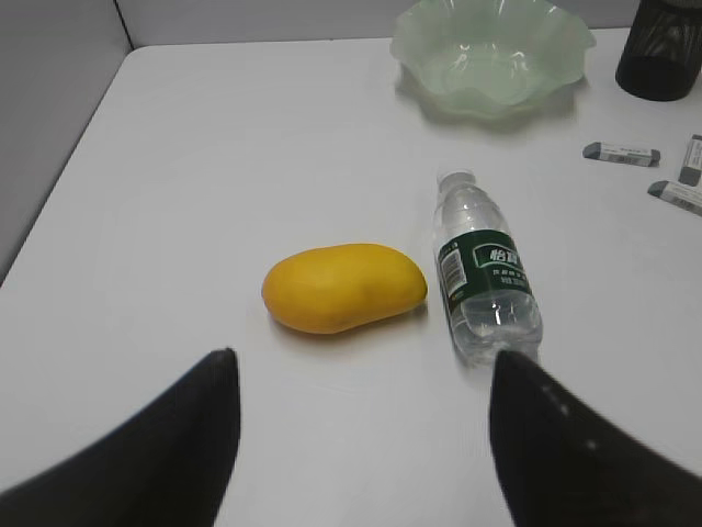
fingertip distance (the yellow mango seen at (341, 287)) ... 9.9in.
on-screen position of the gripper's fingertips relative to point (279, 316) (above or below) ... Below.
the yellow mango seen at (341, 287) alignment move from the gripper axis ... Left: 0.4in and down: 3.3in.
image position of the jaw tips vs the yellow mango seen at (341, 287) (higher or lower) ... Lower.
